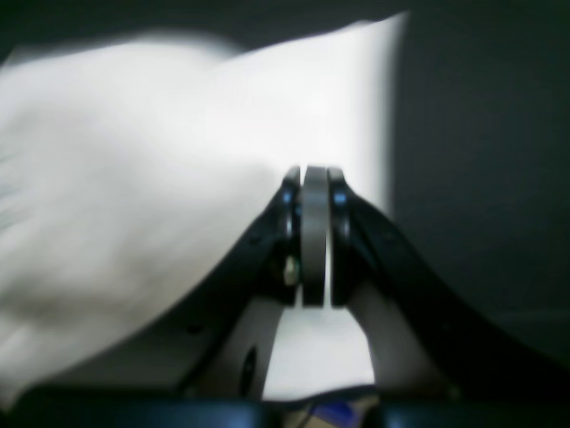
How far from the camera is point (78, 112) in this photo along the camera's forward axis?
0.700 feet

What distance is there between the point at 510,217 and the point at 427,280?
0.179 m

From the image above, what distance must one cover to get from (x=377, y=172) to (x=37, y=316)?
23.5cm

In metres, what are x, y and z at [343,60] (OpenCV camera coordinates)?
(0.036, -0.092, 0.193)

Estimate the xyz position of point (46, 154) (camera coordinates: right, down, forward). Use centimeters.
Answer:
(-14.7, -3.7, 21.9)

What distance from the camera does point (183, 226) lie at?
0.218 meters

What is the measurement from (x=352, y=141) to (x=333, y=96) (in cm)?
3.0

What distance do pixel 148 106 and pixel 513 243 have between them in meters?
0.250

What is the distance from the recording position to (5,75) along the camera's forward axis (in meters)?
0.214

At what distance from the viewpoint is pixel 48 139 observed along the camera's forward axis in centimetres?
21.8

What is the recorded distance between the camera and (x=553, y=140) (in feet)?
0.618

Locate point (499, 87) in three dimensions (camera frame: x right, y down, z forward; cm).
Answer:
(13.2, -7.8, 18.7)

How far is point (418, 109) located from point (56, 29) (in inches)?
8.72

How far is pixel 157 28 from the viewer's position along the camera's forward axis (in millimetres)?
201

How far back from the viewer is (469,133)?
0.193m

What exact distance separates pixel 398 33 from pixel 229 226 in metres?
0.157

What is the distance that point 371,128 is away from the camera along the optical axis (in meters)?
0.199

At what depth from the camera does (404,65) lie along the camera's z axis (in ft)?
0.624
